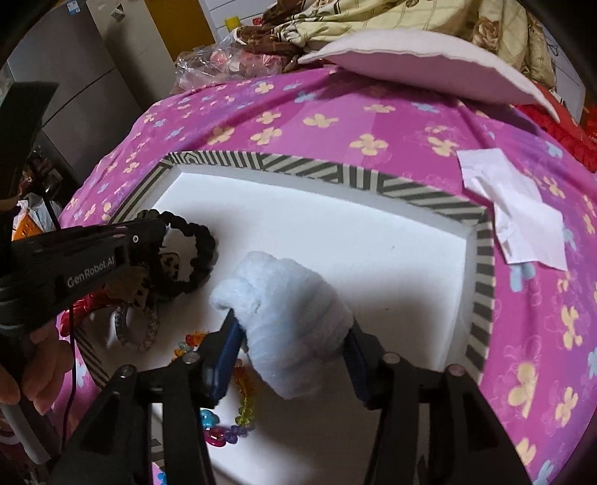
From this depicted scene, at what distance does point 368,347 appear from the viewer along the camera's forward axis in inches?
3.17

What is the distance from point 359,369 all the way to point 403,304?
0.068 metres

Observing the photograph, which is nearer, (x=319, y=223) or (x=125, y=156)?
(x=319, y=223)

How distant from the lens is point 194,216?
0.686 ft

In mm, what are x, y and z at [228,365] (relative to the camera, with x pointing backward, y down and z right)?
(-78, 42, -23)

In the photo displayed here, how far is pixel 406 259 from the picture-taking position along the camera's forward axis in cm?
13.9

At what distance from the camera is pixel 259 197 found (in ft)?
0.655

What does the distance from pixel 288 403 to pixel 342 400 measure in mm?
31

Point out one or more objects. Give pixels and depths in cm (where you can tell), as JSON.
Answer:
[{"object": "patterned hair tie", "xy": [137, 328]}, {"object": "fluffy pale blue scrunchie", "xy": [283, 320], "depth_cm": 9.1}, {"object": "crumpled white paper", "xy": [514, 208]}]

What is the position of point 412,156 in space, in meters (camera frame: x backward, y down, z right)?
(-0.192, -0.100, 0.127)

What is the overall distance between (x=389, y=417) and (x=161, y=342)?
16.4 cm

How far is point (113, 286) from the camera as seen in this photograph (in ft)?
0.447

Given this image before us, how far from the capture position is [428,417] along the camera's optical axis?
0.279 ft

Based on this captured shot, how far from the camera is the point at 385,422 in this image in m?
0.044

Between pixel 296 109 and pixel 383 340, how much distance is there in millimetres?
322

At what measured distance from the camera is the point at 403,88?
27.8cm

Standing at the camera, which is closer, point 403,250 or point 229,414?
point 229,414

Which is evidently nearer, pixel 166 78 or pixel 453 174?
pixel 453 174
